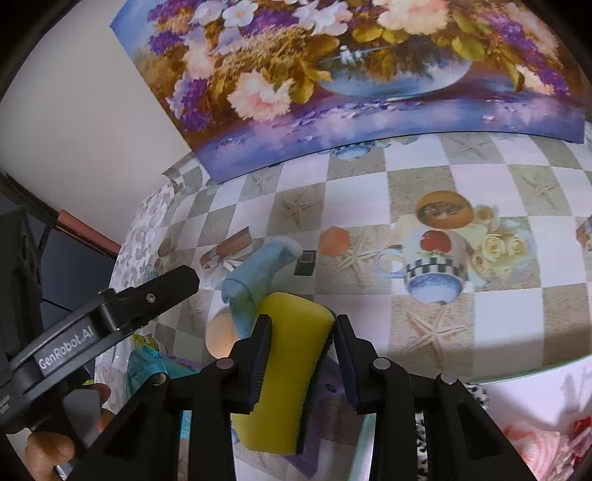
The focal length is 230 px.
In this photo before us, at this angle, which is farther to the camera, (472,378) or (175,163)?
(175,163)

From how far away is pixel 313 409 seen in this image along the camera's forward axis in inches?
6.12

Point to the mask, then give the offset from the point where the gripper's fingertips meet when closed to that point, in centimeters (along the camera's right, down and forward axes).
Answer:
(259, 270), offset (-3.2, -2.9, 4.2)

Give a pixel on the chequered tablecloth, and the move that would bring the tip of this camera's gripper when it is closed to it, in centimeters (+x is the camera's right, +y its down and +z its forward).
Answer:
[426,178], offset (11.8, -11.4, 5.1)

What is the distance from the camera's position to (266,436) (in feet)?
0.315

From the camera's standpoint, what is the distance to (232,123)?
252mm

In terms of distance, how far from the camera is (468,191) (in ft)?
0.507

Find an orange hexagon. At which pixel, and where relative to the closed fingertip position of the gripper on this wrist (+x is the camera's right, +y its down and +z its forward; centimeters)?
(334,242), offset (3.0, -5.3, 7.5)

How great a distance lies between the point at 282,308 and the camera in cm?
11.6

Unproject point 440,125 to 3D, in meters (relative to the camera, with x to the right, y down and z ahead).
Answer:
(0.153, -0.148, 0.180)

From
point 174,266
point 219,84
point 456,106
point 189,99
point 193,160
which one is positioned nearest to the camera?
point 456,106

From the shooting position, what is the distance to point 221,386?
0.066 metres

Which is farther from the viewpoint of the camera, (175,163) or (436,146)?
(175,163)

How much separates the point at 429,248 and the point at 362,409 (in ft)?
0.456

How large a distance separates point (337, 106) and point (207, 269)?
0.255m

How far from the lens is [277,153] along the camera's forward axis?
0.279 meters

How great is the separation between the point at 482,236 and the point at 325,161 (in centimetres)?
18.9

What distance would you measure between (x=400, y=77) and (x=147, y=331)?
0.496 m

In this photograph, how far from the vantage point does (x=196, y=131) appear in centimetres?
27.2

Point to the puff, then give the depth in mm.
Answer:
(220,337), 192 mm

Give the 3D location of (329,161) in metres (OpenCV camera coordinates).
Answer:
(0.035, -0.116, 0.247)

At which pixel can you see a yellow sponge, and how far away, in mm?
(292, 352), 107 mm
